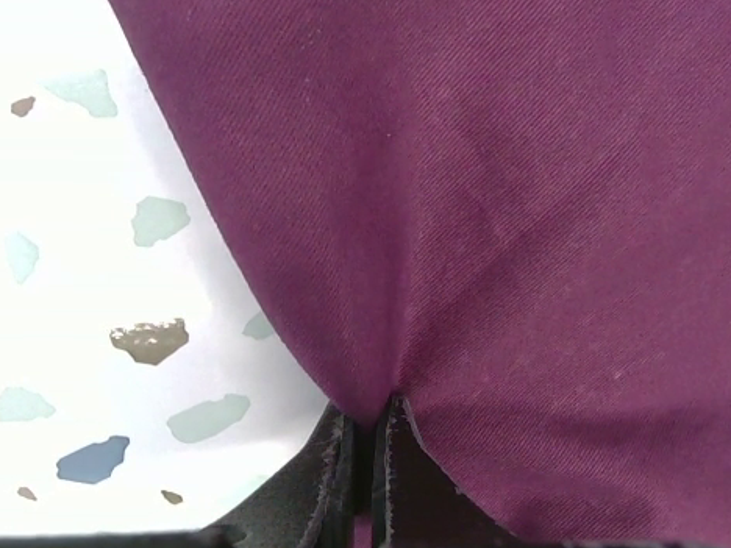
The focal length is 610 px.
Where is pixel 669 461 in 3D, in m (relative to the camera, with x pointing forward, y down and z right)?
(0.173, 0.056, 0.091)

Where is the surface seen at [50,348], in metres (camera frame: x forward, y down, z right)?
(0.143, 0.017, -0.072)

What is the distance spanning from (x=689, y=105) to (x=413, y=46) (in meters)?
0.066

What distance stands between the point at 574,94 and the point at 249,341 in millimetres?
95

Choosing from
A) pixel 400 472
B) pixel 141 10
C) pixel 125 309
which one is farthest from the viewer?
pixel 125 309

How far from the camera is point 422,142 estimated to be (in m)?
0.136

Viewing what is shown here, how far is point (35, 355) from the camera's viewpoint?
144 millimetres

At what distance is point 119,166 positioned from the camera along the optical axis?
0.131 metres

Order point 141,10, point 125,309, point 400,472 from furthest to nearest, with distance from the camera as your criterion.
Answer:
1. point 125,309
2. point 141,10
3. point 400,472

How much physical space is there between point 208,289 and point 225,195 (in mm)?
26

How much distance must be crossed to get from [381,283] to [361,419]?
1.24 inches

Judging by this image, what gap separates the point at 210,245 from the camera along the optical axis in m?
0.140

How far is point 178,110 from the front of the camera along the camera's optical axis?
0.408 ft

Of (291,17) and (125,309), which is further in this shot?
(125,309)

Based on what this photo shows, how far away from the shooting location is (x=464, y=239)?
0.144 m

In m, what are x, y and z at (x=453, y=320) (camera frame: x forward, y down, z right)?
(0.149, 0.012, 0.022)

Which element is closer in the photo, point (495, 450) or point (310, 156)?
point (310, 156)

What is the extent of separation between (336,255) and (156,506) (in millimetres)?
88

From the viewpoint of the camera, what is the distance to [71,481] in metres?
0.157

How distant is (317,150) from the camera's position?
0.127 meters

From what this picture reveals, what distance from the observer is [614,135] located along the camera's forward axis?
13.7 cm

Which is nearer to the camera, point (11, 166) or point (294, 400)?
point (11, 166)

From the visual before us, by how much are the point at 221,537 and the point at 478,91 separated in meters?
0.116
